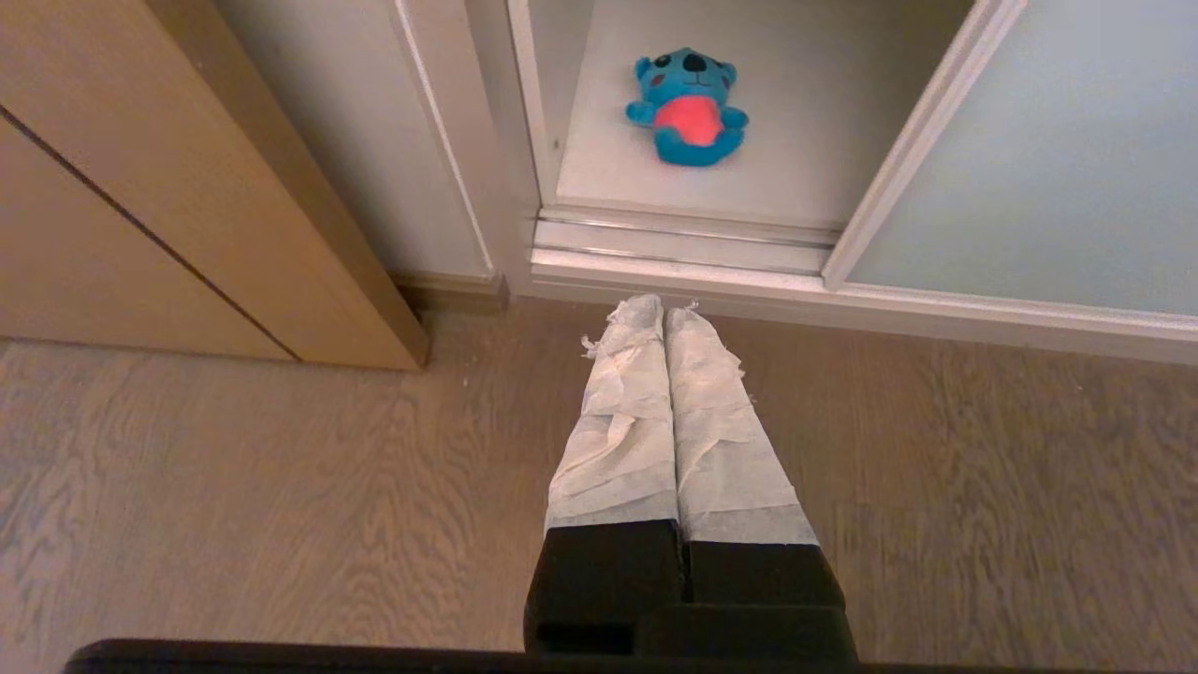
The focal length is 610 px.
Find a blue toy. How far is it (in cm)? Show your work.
Pixel: (688, 80)
Opposite edges: (672, 52), (698, 165)
Size in pixels = √((698 − 672)² + (165 − 52)²) = 116 px
True size ≈ 15.0 cm
Distance from the camera = focal length × true size ÷ size in pixels = 610 × 15.0 ÷ 116 = 78.9 cm
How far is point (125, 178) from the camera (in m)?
0.460
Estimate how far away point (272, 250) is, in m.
0.538
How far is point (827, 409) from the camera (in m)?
0.714
